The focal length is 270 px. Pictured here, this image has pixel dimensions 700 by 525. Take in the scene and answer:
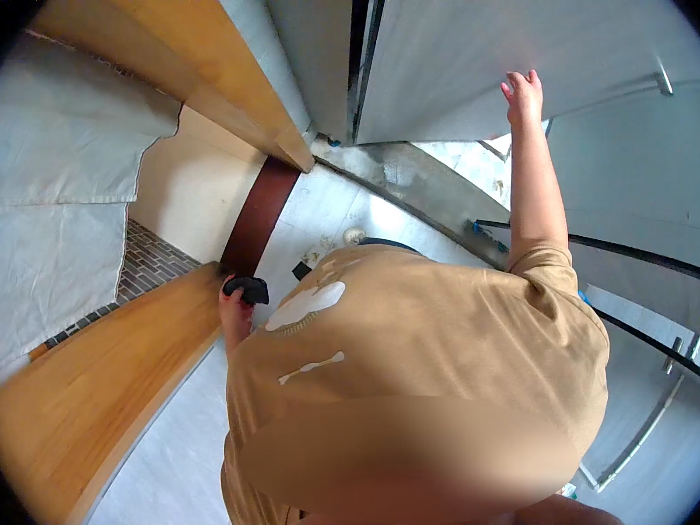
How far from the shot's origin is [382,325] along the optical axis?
211mm

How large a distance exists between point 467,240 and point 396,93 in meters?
0.826

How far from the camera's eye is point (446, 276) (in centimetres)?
22.4

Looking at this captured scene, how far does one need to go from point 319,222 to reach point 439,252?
2.003ft

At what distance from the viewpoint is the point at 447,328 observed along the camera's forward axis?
0.623ft

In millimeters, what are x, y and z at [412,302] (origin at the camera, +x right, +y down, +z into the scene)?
(51, 32, 214)

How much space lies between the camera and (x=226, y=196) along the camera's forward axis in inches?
52.12

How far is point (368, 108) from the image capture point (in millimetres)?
575

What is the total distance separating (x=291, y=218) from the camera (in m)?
1.253

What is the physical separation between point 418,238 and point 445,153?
1.430 ft

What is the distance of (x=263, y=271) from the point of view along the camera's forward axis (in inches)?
51.34

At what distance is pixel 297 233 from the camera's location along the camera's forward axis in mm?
1275

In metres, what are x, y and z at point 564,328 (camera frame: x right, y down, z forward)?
(0.174, 0.053, 0.162)

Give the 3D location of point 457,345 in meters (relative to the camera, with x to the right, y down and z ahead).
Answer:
(0.078, 0.060, 0.178)

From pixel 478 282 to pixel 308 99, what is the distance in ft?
2.602

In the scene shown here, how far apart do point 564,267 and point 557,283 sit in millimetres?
41

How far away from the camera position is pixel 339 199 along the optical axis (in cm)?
126.3
